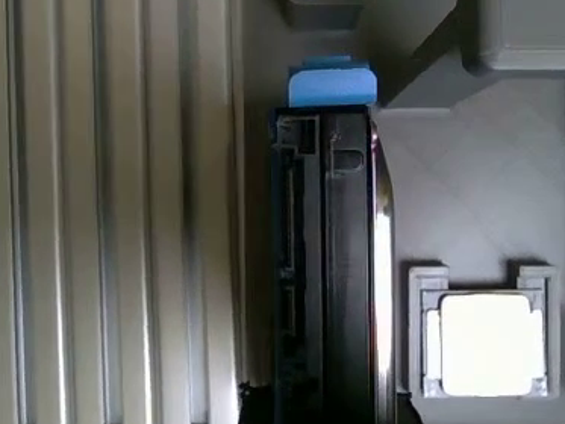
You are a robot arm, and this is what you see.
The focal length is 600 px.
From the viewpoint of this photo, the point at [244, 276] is 0.273 m away.
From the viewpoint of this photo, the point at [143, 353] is 0.276 m away.
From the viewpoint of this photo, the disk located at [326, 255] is 0.111 m away.
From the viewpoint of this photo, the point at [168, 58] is 0.269 m away.
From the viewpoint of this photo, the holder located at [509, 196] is 0.262 m away.
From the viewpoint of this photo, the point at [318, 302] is 0.111 m away.
